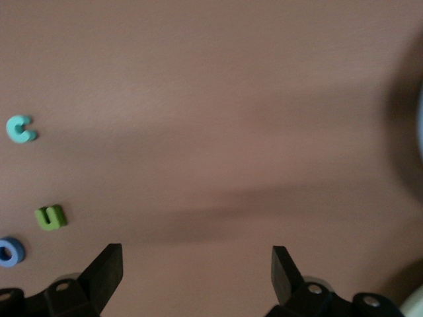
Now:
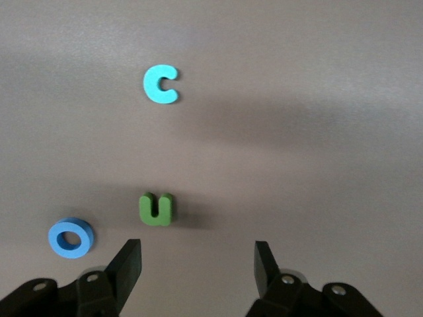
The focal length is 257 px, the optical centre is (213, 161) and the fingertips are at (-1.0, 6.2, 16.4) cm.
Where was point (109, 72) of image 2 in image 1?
out of view
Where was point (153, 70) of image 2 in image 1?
[10, 122]
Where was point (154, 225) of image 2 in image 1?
[50, 230]
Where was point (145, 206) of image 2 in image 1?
[40, 217]
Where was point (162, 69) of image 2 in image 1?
[16, 119]
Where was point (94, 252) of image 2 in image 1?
[26, 259]
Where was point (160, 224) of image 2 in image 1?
[53, 228]
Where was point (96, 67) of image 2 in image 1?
out of view
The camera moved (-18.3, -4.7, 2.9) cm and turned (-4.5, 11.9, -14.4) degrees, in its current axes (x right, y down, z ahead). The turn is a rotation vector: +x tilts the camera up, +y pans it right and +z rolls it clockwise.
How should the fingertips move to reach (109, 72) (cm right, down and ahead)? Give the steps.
In image 1: out of view, so can't triangulate
Depth by eye ≈ 17.1 cm
Right of the camera = (x - centre x) · depth / focal length = (109 - 213) · 17.1 / 257 = -6.9 cm
Down from the camera = (y - centre y) · depth / focal length = (72 - 161) · 17.1 / 257 = -5.9 cm
Offset = (right, down, depth) - fingertips = (-6.9, -5.9, 17.1) - (-1.0, 6.2, 16.4) = (-5.9, -12.1, 0.7) cm
If I closed now, would that point be between the fingertips? no
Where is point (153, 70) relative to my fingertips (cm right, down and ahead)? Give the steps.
In image 1: (10, 122)
Lens distortion: small
Corrected for the turn = (10, 122) rotated by (4.5, -11.9, 14.4) degrees = (-78, 20)
Parallax in x = -78 - 153 = -231 px
Pixels from centre = -78 - 213 = -291 px
Depth = (focal length · move right - pixels from centre · move ahead) / parallax = (257 · (-18.3) - (-291) · 2.9) / (-231) = (-4703.1 - (-843.9)) / (-231) = -3859.2 / (-231) = 16.7 cm
Right of the camera = (x - centre x) · depth / focal length = (153 - 213) · 16.7 / 257 = -3.9 cm
Down from the camera = (y - centre y) · depth / focal length = (70 - 161) · 16.7 / 257 = -5.9 cm
Offset = (right, down, depth) - fingertips = (-3.9, -5.9, 16.7) - (-1.0, 6.2, 16.4) = (-2.9, -12.1, 0.3) cm
If I closed now, would that point be between the fingertips? no
